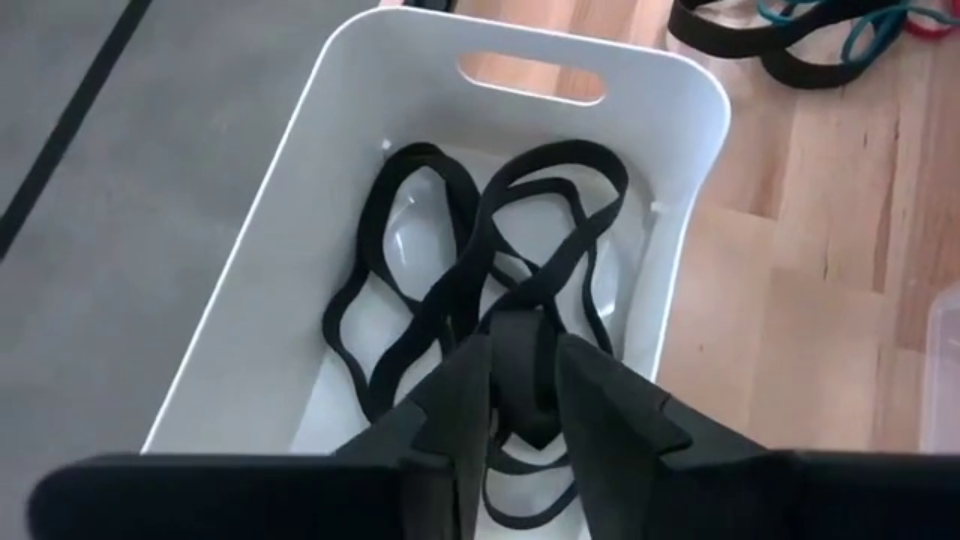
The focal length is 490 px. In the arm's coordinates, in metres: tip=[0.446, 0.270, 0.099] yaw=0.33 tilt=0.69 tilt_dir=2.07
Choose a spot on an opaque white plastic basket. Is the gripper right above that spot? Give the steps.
Opaque white plastic basket: at (261, 399)
Where the gripper would land: (539, 388)
Error right in the picture ≈ -0.104 m
Error up in the picture ≈ -0.004 m
Picture right, in the arm's axes = (cos(yaw), sin(yaw)) = (cos(0.33), sin(0.33)) = (0.946, 0.324)
Picture up, in the arm's axes = (-sin(yaw), cos(yaw)) = (-0.324, 0.946)
Move = error right * picture right + error up * picture up = -0.104 * (0.946, 0.324) + (-0.004) * (-0.324, 0.946) = (-0.097, -0.037) m
New position = tip + move = (0.446, 0.270) + (-0.097, -0.037) = (0.349, 0.233) m
Distance to move = sqrt((-0.097)^2 + (-0.037)^2) = 0.104 m
Lined up (within 0.02 m)? 0.104 >= 0.02, so no
